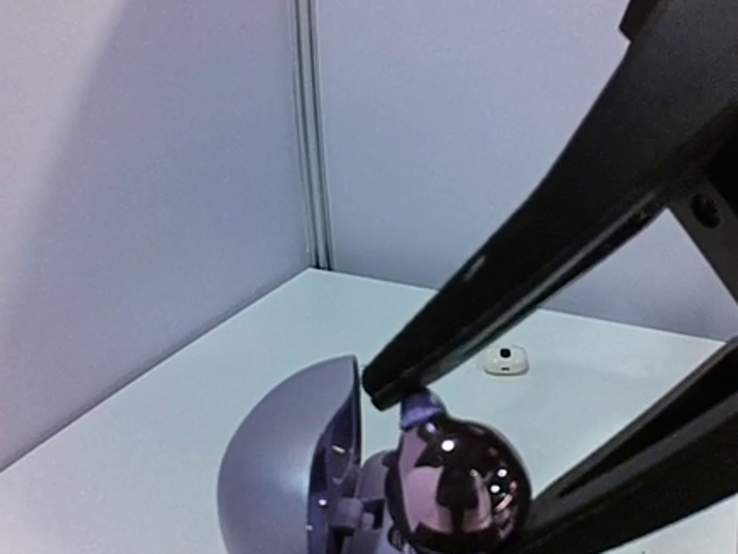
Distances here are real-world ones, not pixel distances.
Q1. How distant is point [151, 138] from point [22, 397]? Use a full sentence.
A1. Taking depth into account, point [22, 397] and point [151, 138] are 34.8 cm apart.

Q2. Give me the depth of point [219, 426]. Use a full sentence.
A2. The distance between the lens and point [219, 426] is 60.8 cm.

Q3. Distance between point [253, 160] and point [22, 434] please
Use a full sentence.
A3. distance from point [253, 160] to point [22, 434] is roughly 50.8 cm

